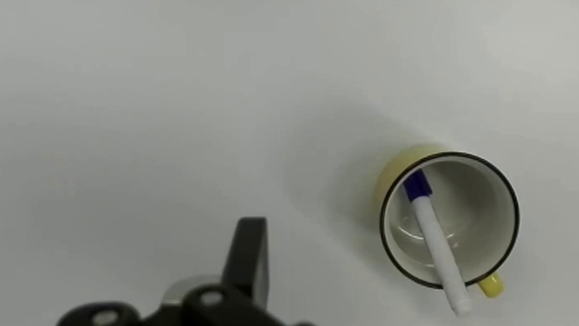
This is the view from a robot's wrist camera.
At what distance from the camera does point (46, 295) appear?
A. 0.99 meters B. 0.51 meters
B. 0.51 meters

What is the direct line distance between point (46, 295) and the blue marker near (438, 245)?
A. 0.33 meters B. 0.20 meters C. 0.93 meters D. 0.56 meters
A. 0.33 meters

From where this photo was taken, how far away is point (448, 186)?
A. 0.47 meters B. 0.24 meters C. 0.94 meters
A. 0.47 meters

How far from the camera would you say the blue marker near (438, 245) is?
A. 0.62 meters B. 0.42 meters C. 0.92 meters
B. 0.42 meters

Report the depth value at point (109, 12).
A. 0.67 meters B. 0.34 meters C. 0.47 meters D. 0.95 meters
C. 0.47 meters

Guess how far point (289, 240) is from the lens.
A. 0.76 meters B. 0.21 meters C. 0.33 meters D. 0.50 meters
D. 0.50 meters

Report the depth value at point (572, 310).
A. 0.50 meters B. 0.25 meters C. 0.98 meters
A. 0.50 meters

